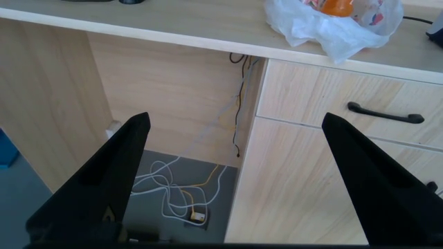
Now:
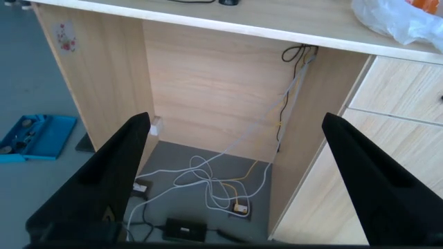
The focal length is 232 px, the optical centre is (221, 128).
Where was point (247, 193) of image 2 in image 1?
[206, 200]
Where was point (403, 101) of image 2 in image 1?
[311, 108]
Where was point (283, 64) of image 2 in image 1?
[232, 66]
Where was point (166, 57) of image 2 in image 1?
[113, 60]
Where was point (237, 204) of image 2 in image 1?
[194, 212]
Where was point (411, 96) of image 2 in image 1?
[317, 103]
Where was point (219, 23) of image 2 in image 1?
[91, 23]
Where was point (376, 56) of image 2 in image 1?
[268, 59]
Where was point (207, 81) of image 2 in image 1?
[158, 84]
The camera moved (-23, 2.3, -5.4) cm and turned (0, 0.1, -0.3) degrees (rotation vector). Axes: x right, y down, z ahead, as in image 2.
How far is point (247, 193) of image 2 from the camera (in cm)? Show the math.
Match in image 1: (206, 200)
Lens distortion: small
Without the rotation = (206, 200) rotated by (0, -0.1, 0.3) degrees = (205, 200)
Disparity in x = 205 − 247 = -42 px
Pixels from centre = 205 − 221 = -16 px
Depth = (focal length × move right − pixels from centre × move ahead) ÷ disparity = (232 × (-23) − (-16) × (-5.4)) ÷ (-42) = (-5336 − 86.4) ÷ (-42) = -5422.4 ÷ (-42) = 129.1 cm
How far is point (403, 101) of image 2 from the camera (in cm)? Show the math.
Match in image 1: (311, 108)
Lens distortion: small
Without the rotation = (311, 108) rotated by (0, -0.1, 0.3) degrees = (311, 108)
Disparity in x = 311 − 403 = -92 px
Pixels from centre = 311 − 221 = 90 px
Depth = (focal length × move right − pixels from centre × move ahead) ÷ disparity = (232 × (-23) − 90 × (-5.4)) ÷ (-92) = (-5336 − (-486)) ÷ (-92) = -4850 ÷ (-92) = 52.7 cm
